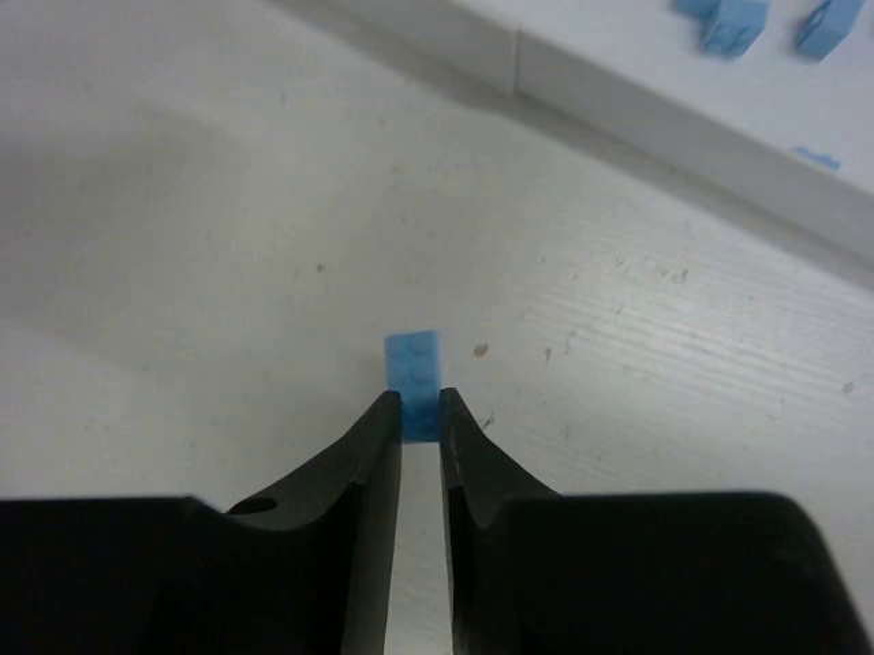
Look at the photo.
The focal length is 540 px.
The blue brick at (411,354) width (cm)?
I'd estimate 1.5 cm.
Give me a length estimate for the blue brick at (411,354). Measure in cm.
I'd say 3.1 cm.
How far does the blue brick at (411,354) lie from the point of view of this shot (cm)?
It's roughly 15.6 cm from the lens.
